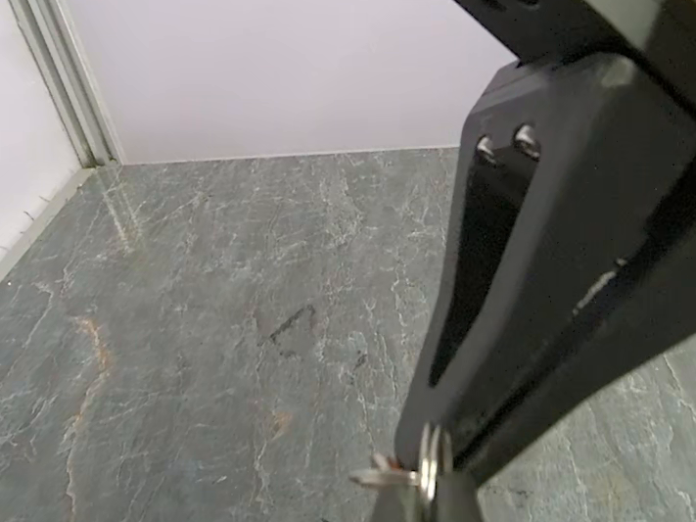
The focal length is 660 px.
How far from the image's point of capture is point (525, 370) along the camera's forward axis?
11.8cm

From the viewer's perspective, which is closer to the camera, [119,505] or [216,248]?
[119,505]

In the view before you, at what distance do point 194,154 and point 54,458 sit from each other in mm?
394

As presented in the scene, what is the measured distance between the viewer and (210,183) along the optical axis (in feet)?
2.28

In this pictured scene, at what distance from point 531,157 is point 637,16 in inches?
1.71

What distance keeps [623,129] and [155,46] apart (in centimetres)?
69.7

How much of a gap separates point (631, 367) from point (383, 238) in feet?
1.53

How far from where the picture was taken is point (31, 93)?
73.2 centimetres

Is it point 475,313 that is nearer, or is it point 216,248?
point 475,313

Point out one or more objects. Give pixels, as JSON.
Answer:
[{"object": "keyring", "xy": [432, 460]}]

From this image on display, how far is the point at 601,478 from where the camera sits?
0.39m

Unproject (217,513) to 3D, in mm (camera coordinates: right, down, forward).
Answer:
(-74, 135, 431)

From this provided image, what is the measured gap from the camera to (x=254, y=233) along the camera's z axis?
0.62 metres

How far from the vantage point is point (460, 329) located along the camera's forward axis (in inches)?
5.52

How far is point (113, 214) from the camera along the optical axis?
0.69m

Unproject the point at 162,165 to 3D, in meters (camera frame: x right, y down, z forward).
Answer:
(-0.200, -0.103, 0.741)

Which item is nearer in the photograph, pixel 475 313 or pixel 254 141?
pixel 475 313

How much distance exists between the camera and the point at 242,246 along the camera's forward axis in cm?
61.1
